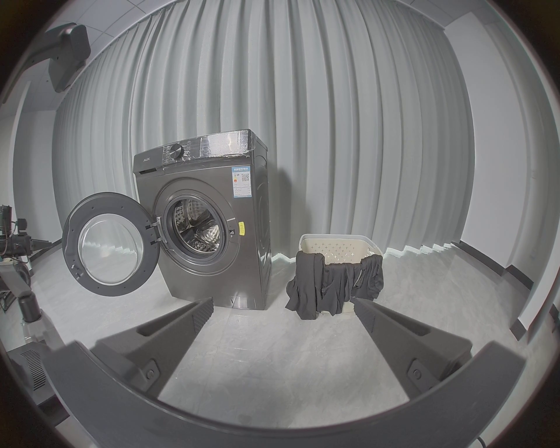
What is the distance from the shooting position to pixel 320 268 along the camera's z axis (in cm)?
58.7

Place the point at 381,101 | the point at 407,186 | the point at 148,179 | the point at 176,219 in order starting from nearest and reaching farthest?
the point at 148,179
the point at 176,219
the point at 381,101
the point at 407,186

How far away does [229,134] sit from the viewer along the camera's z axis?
470 millimetres

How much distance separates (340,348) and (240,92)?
1.581 m

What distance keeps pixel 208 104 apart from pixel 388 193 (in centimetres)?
150.8

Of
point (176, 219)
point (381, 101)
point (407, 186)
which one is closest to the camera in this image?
point (176, 219)

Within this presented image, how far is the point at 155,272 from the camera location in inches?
39.66

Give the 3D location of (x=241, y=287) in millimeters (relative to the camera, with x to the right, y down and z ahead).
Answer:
(-185, 301, 678)

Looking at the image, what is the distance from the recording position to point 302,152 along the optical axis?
99.6 cm

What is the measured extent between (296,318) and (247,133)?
33.24 inches

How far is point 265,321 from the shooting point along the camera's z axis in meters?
0.679

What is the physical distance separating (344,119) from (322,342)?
1.327m

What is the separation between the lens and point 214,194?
54.4 centimetres

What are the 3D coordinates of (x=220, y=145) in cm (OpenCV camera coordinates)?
(-20.9, -27.4, 47.7)

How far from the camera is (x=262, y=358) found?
1.621 ft

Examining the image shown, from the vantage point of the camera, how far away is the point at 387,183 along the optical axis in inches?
40.36

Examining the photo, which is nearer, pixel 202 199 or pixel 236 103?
pixel 202 199

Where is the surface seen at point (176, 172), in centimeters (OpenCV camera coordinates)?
(-41.4, -20.4, 51.4)

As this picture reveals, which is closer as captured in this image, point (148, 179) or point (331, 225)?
point (148, 179)

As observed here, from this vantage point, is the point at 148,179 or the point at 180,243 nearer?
the point at 148,179

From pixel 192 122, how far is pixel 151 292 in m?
1.271

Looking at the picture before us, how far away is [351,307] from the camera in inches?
26.24

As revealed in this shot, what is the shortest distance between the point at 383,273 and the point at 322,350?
764mm
